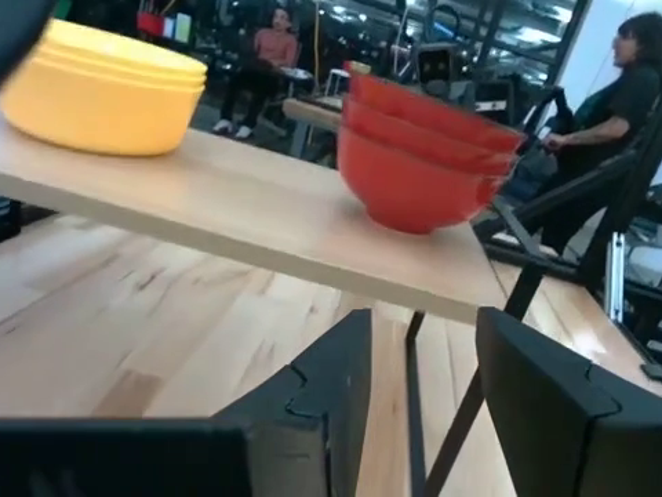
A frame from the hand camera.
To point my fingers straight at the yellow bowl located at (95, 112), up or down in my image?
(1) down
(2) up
2
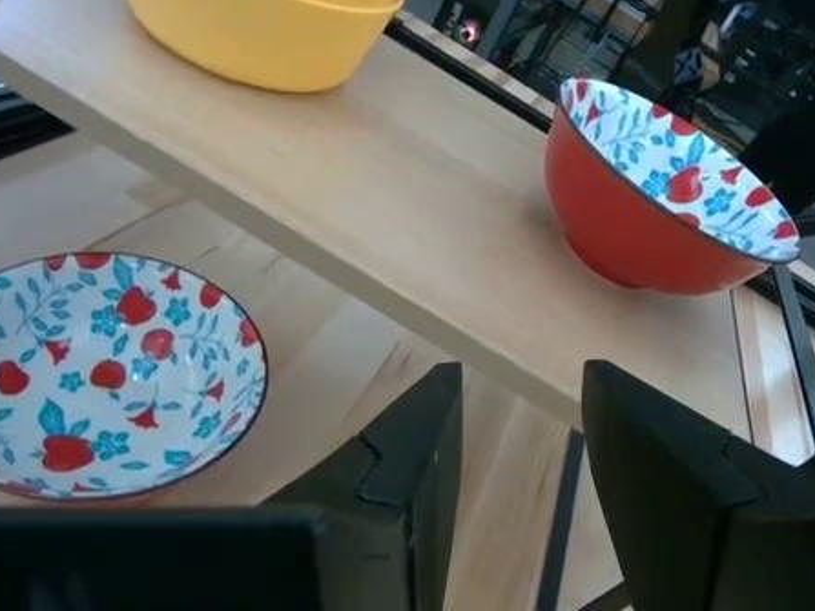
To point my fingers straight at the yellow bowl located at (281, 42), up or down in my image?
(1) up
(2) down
1
